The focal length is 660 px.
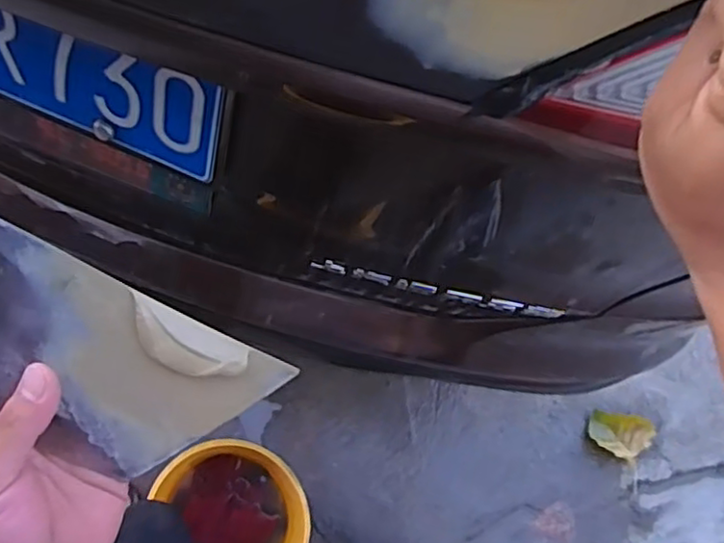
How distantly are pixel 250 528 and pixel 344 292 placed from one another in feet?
1.920

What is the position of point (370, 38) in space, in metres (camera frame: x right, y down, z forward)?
(0.002, -0.129, 0.376)

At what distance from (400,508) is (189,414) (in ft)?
3.498

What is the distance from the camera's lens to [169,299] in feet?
2.672

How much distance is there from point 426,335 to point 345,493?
0.617 m

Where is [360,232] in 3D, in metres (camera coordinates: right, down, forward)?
(-0.006, -0.036, 0.638)

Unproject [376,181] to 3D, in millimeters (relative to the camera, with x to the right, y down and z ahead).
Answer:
(8, -73, 554)

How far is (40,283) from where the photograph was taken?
0.276 metres

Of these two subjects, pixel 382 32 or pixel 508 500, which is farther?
pixel 508 500

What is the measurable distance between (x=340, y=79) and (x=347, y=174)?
13.4 cm

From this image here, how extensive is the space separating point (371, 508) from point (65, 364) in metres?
1.092

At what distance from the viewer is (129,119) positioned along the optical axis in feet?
1.815

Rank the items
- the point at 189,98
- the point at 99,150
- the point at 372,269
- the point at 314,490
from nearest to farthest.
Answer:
the point at 189,98, the point at 99,150, the point at 372,269, the point at 314,490

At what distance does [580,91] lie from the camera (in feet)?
1.258

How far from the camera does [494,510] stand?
133.3 cm

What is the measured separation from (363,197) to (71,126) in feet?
0.926

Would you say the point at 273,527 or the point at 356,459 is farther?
the point at 356,459

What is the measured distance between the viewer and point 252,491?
3.930 feet

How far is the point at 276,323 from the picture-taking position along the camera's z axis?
81.3cm

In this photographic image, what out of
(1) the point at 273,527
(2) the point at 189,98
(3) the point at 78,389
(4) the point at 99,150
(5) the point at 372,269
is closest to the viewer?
(3) the point at 78,389

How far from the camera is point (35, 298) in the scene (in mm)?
280

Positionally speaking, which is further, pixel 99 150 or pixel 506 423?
pixel 506 423

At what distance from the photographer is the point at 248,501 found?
1190 mm
